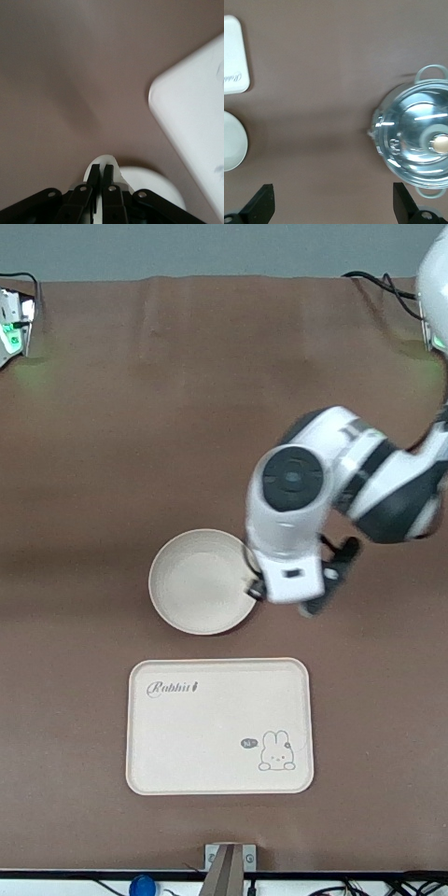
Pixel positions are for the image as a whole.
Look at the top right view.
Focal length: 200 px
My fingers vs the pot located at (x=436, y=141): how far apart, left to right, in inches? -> Right by 7.3 in
